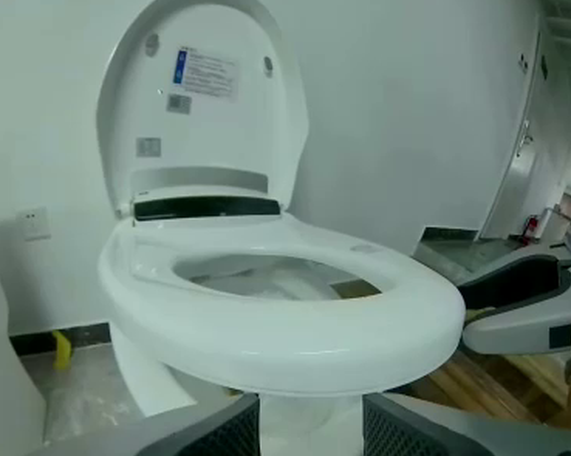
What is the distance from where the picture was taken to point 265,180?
586 millimetres

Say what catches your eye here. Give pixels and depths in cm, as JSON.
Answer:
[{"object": "lid", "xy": [205, 84], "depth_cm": 48.2}]

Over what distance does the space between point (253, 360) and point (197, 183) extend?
0.481 m

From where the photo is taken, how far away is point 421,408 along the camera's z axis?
0.211ft

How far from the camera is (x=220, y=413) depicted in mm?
73

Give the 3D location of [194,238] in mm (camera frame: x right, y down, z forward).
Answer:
(-161, 16, 407)

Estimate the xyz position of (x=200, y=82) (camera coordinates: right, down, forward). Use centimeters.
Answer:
(-18.4, -31.8, 47.7)

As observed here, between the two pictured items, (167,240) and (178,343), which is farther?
(167,240)

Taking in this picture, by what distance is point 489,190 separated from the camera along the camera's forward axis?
1.403 metres

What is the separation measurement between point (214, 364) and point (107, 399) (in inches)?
27.56

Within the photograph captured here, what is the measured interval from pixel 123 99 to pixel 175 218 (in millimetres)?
264

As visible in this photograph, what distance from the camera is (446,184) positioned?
1.130 metres

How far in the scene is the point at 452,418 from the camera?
0.170 feet

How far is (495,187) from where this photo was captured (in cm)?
143.0

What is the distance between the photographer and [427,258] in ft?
3.758

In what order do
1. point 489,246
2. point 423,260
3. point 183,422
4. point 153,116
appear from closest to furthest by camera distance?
point 183,422 < point 153,116 < point 423,260 < point 489,246

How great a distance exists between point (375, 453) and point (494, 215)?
2.314 m

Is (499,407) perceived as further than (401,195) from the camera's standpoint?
No
